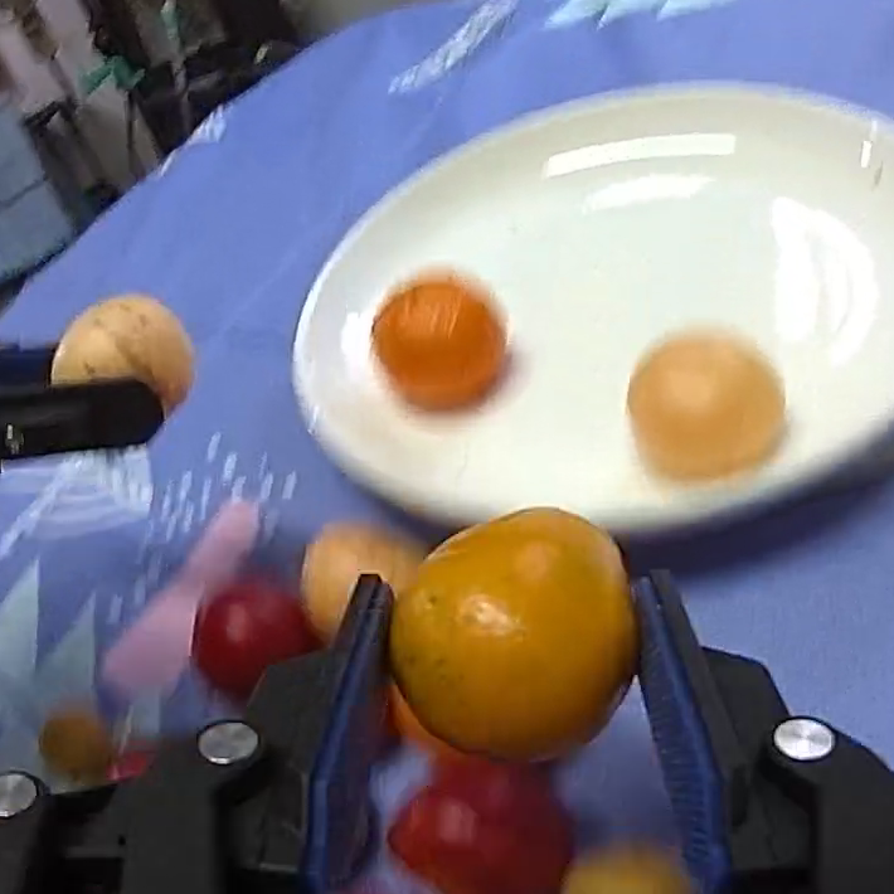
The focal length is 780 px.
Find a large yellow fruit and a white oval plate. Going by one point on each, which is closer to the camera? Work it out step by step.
Large yellow fruit: at (511, 631), depth ~ 10.1 cm
White oval plate: at (616, 222), depth ~ 33.9 cm
Compare the depths: 10.1 < 33.9
Closer: large yellow fruit
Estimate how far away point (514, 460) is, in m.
0.25
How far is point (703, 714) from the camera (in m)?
0.08
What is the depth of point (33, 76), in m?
2.18
